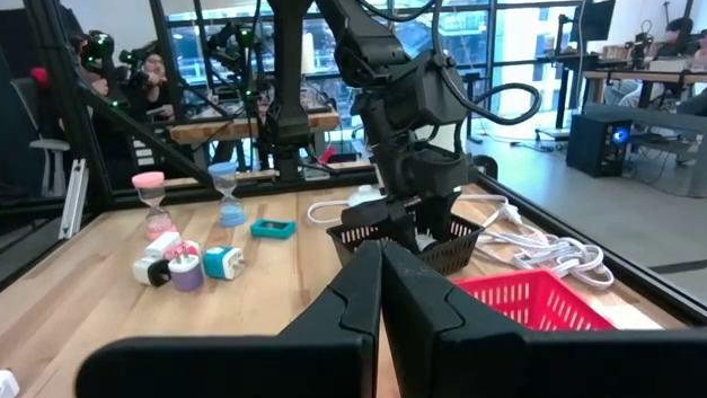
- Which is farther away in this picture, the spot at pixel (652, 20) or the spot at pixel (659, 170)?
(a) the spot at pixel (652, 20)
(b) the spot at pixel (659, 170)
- a
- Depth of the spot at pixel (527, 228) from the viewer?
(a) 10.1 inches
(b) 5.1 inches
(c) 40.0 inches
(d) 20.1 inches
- d
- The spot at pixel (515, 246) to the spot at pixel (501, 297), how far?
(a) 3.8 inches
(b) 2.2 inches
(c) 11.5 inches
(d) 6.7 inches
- d
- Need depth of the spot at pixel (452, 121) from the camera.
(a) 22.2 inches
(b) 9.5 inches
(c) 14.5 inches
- c
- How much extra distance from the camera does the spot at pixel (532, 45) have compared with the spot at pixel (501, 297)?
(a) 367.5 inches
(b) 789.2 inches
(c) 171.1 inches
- c
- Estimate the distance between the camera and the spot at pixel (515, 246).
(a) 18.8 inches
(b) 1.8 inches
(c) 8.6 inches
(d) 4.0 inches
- a
